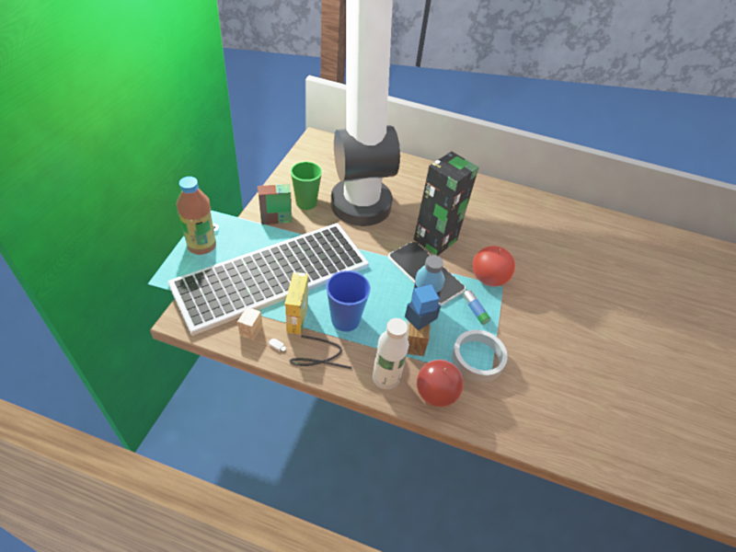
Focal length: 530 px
Q1. Can you tell how far the box located at 296,303 is from the camera? [centimeters] Digits only.
A1. 87.2

Q2. Which is the more faraway one, the point at 39,371 or the bottle located at 196,218?
A2. point at 39,371

Q3. Could you check which is nearer to the camera, the point at 94,149 or the point at 444,372?
A3. point at 444,372

